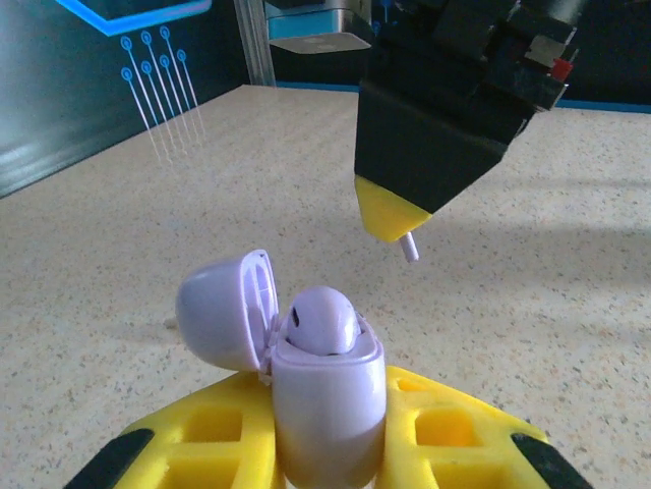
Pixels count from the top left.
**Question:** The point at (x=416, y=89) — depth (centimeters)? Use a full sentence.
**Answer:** The point at (x=416, y=89) is at a depth of 14.5 centimeters.

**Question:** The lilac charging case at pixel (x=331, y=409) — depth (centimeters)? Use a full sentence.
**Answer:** The lilac charging case at pixel (x=331, y=409) is at a depth of 6.1 centimeters.

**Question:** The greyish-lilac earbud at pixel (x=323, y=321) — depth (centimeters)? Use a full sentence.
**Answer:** The greyish-lilac earbud at pixel (x=323, y=321) is at a depth of 6.5 centimeters.

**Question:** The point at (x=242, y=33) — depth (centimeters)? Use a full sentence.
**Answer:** The point at (x=242, y=33) is at a depth of 75.6 centimeters.

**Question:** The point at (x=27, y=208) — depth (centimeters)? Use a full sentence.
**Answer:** The point at (x=27, y=208) is at a depth of 46.2 centimeters.

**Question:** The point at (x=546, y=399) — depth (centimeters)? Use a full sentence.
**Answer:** The point at (x=546, y=399) is at a depth of 21.2 centimeters.

